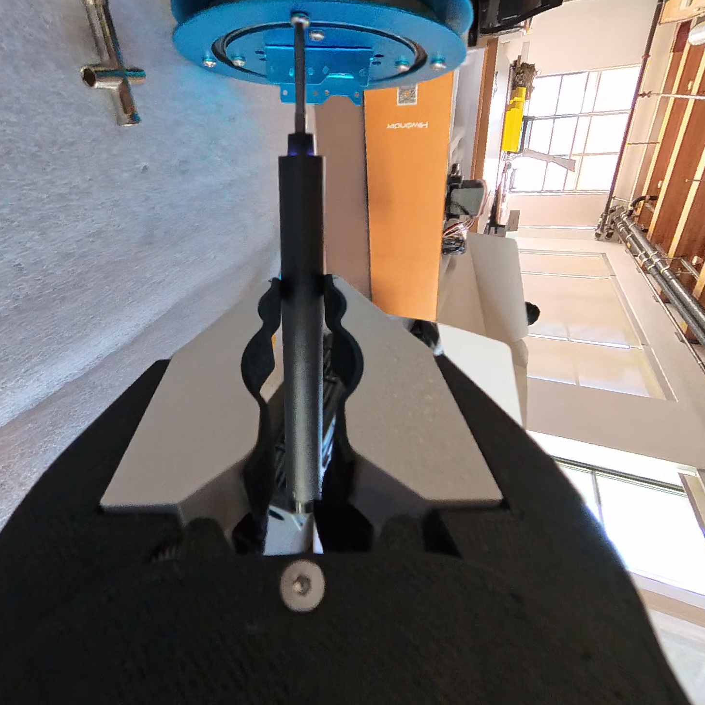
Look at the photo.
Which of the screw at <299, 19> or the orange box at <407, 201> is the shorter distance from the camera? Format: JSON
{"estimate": "screw"}

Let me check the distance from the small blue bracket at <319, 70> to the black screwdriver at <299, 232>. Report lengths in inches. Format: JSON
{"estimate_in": 2.5}

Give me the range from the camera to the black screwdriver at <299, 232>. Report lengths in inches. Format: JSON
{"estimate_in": 5.1}

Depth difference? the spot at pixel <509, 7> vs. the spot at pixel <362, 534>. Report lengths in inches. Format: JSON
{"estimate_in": 99.3}

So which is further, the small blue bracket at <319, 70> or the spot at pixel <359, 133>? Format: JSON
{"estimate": "spot at pixel <359, 133>"}

